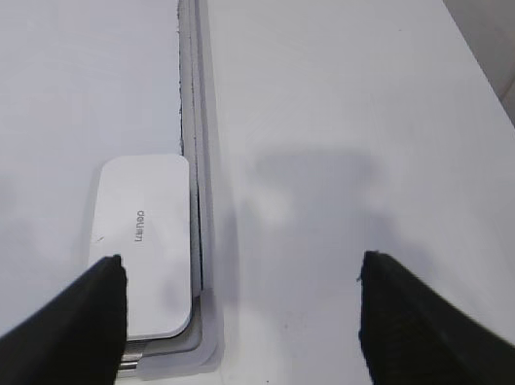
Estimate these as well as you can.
The white eraser at (145, 247) on the left side of the tool? (Y/N) Y
Advance the TCP 30 centimetres along its approach direction: would it remain short of the white eraser at (145, 247)? (Y/N) N
